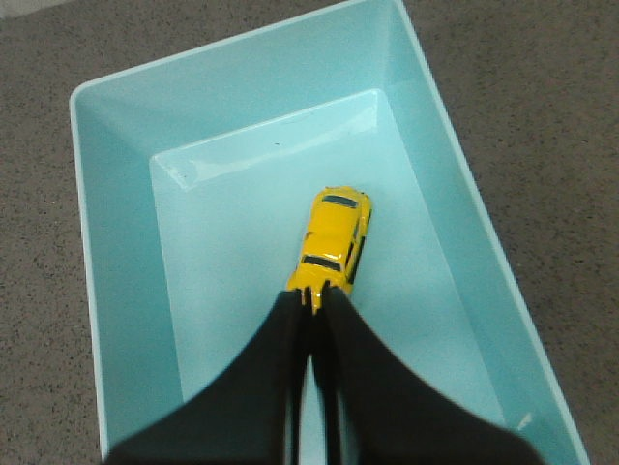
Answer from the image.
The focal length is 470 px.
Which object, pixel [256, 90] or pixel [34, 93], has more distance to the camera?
That would be pixel [34, 93].
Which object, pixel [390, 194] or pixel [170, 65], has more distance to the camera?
That would be pixel [390, 194].
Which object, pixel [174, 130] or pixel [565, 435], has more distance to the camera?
That would be pixel [174, 130].
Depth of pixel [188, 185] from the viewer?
Around 0.412 m.
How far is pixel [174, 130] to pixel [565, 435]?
~0.340 m
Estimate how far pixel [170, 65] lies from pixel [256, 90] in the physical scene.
The distance is about 0.072 m.
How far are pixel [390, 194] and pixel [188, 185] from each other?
Around 0.173 m, point to point.
